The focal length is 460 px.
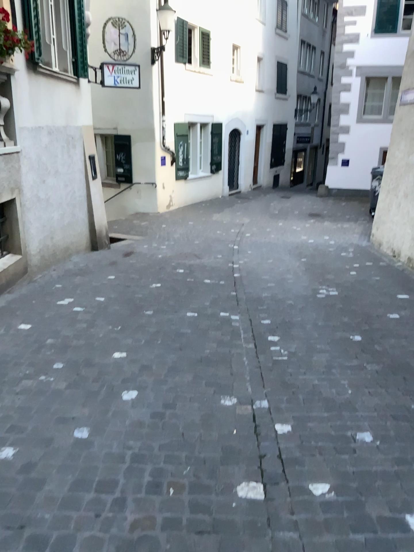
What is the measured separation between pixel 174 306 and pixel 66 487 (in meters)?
2.91

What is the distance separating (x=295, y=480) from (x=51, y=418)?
131cm

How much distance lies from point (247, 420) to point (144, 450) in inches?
24.9

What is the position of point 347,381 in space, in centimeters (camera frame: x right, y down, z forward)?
(94, 74, 306)

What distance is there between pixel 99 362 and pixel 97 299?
5.37ft

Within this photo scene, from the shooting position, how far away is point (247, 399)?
2832mm

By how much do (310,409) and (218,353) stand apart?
1.04m

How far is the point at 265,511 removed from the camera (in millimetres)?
1859

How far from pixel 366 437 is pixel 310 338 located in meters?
1.58

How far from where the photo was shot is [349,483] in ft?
6.66

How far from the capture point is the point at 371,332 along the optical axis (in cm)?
407

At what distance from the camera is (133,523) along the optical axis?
1743mm

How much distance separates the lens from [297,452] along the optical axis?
7.42 feet

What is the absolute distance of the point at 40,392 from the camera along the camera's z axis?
278 cm

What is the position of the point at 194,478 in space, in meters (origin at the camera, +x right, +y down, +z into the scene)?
(-0.05, 0.92, 2.04)

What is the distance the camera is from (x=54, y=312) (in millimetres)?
4344

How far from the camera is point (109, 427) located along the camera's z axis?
7.99 feet

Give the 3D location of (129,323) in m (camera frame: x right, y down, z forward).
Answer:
(-0.69, 0.48, 4.17)
